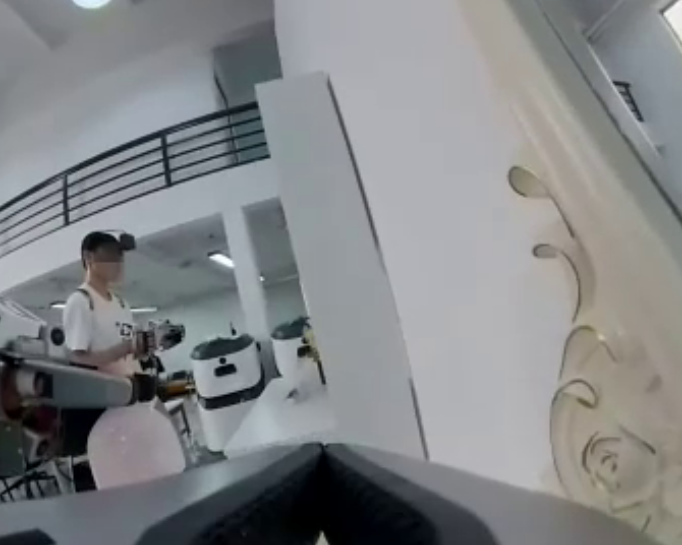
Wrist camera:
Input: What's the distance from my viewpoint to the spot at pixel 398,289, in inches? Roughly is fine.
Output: The depth is 33 inches.
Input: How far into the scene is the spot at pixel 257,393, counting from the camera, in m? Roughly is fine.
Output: Roughly 2.24 metres.
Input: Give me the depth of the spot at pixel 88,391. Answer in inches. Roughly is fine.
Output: Roughly 7 inches.
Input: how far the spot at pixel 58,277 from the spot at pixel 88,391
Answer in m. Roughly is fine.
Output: About 4.63 metres.
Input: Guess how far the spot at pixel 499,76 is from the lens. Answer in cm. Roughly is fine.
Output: The depth is 22 centimetres.
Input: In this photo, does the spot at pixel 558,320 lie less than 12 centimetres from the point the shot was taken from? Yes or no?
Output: No.
